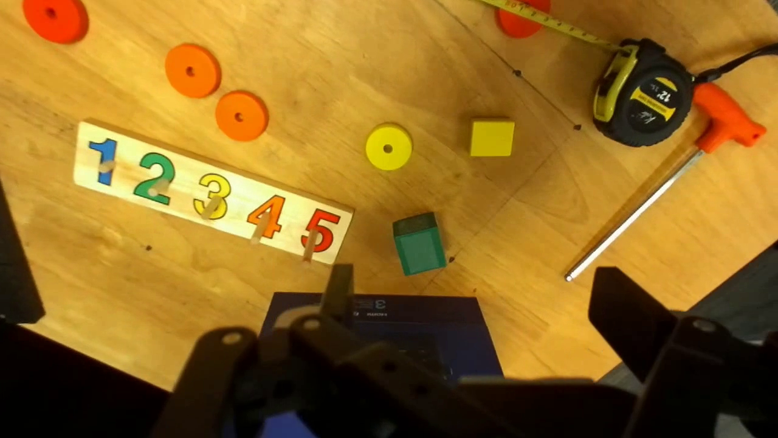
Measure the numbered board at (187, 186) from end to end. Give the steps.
True size ~ 21.8 cm
Edges: (75, 149), (344, 238)
Apparent size = sqrt((344 - 75)**2 + (238 - 149)**2) = 283 px
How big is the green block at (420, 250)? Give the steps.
True size ~ 4.8 cm
Edges: (412, 216), (426, 271)
Apparent size = sqrt((426 - 412)**2 + (271 - 216)**2) = 57 px
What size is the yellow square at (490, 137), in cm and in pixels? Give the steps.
True size ~ 3.3 cm
Edges: (470, 137), (512, 139)
Apparent size = sqrt((512 - 470)**2 + (139 - 137)**2) = 42 px
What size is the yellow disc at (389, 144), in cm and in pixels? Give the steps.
True size ~ 3.7 cm
Edges: (389, 123), (389, 170)
Apparent size = 170 - 123 = 47 px
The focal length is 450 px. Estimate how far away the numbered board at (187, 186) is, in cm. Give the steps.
Depth = focal length * true size / apparent size = 450 * 21.8 / 283 = 34.7 cm
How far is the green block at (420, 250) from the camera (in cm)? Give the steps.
Depth = focal length * true size / apparent size = 450 * 4.8 / 57 = 37.9 cm
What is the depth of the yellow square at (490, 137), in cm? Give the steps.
Depth = focal length * true size / apparent size = 450 * 3.3 / 42 = 35.4 cm
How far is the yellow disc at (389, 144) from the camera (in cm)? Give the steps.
Depth = focal length * true size / apparent size = 450 * 3.7 / 47 = 35.4 cm
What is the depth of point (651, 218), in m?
0.395
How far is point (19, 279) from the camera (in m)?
0.399
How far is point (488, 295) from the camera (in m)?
0.425
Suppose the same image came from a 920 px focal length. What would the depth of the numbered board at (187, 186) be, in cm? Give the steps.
Depth = focal length * true size / apparent size = 920 * 21.8 / 283 = 70.9 cm
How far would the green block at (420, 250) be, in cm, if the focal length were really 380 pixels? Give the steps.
Depth = focal length * true size / apparent size = 380 * 4.8 / 57 = 32.0 cm
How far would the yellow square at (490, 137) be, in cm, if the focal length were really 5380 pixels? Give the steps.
Depth = focal length * true size / apparent size = 5380 * 3.3 / 42 = 422.7 cm
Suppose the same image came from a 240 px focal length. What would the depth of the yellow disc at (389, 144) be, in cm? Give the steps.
Depth = focal length * true size / apparent size = 240 * 3.7 / 47 = 18.9 cm
